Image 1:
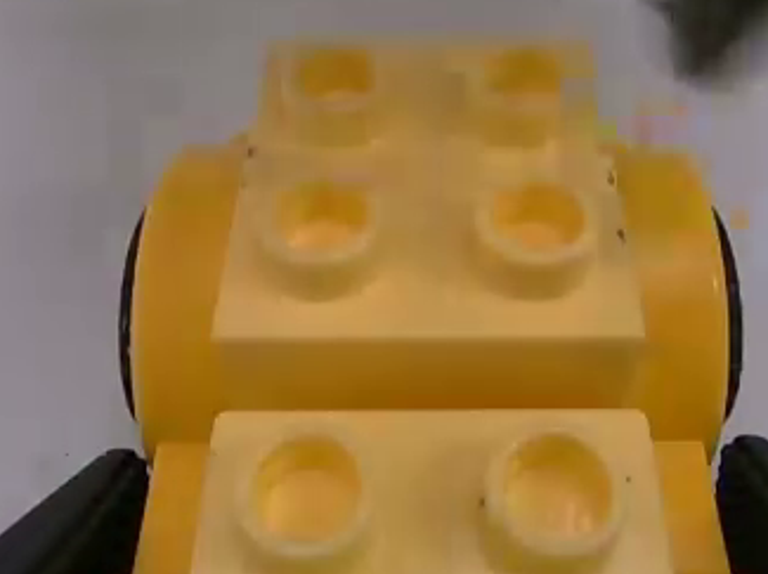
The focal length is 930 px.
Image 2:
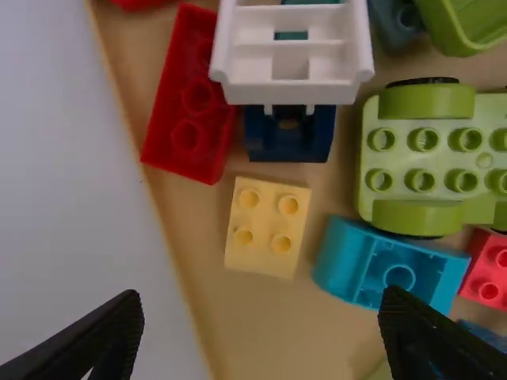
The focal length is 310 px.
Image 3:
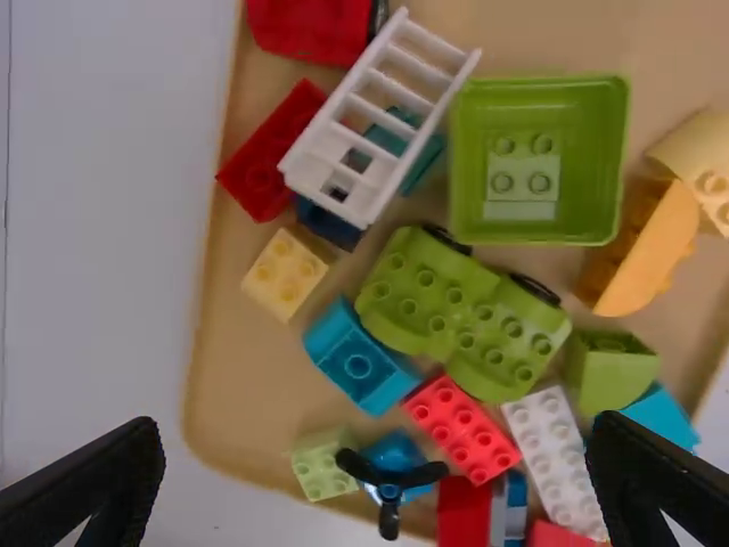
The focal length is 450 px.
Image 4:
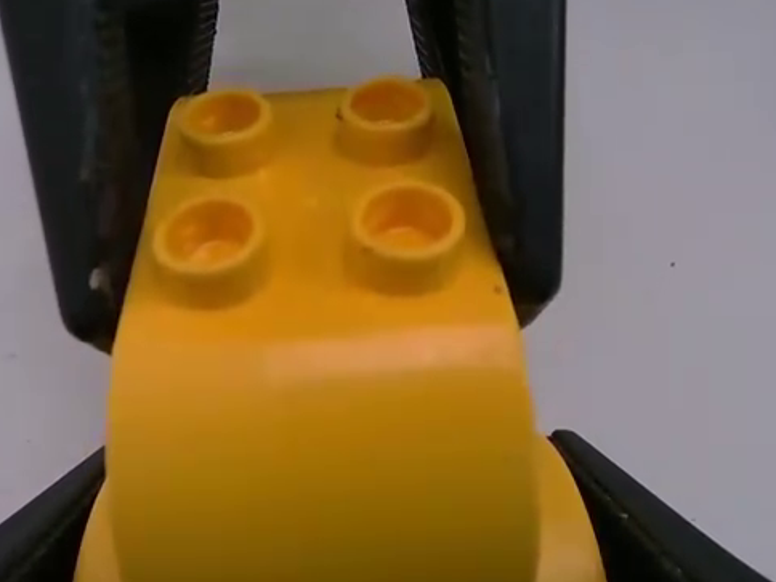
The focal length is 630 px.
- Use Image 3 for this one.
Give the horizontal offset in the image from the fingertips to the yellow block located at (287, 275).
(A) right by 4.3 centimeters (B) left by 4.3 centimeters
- (B) left by 4.3 centimeters
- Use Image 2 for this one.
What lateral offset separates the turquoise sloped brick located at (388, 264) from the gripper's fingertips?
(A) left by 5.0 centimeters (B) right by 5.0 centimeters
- (B) right by 5.0 centimeters
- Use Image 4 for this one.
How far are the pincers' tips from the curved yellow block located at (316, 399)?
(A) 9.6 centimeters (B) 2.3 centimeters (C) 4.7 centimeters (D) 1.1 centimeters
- (C) 4.7 centimeters
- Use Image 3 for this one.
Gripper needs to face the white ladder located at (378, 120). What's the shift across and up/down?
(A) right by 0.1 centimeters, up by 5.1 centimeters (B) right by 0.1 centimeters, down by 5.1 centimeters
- (A) right by 0.1 centimeters, up by 5.1 centimeters
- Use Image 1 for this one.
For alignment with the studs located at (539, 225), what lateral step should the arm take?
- right by 0.9 centimeters
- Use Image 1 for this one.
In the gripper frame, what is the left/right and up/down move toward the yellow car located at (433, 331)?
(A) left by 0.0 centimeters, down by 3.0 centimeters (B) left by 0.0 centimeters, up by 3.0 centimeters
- (B) left by 0.0 centimeters, up by 3.0 centimeters
